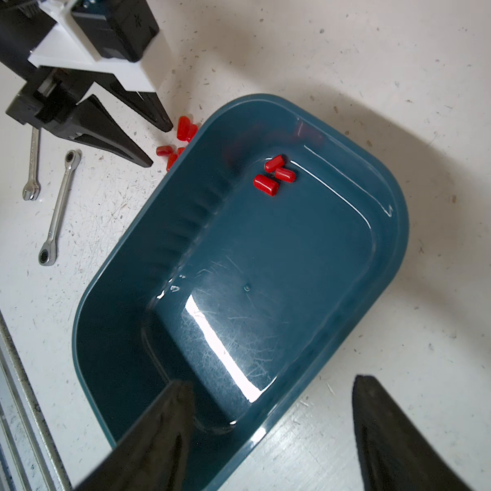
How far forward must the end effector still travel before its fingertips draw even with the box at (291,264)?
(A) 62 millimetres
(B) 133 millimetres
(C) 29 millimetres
(B)
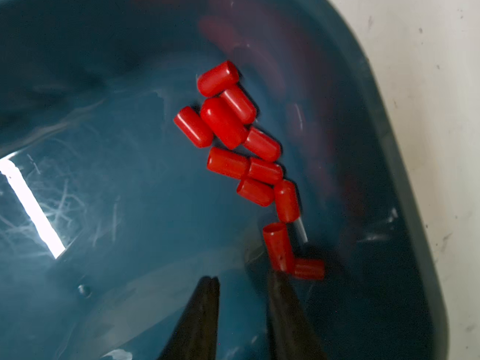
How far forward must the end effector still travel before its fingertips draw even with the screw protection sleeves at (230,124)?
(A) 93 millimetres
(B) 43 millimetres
(B)
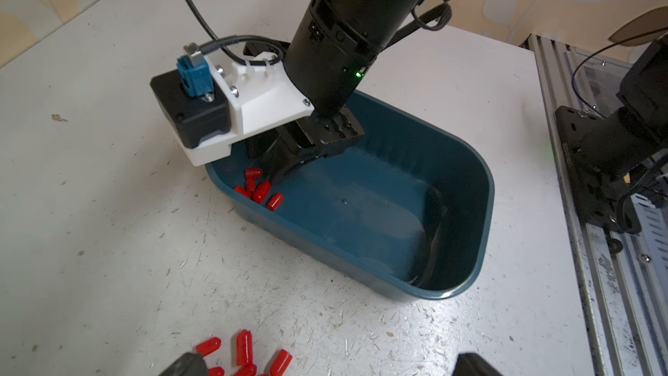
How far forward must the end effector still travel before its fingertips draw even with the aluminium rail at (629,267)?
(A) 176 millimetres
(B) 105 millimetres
(A)
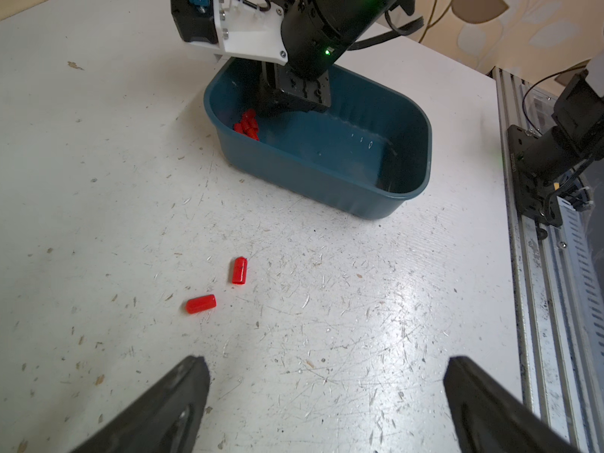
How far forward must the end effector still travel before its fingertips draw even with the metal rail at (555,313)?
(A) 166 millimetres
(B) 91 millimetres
(A)
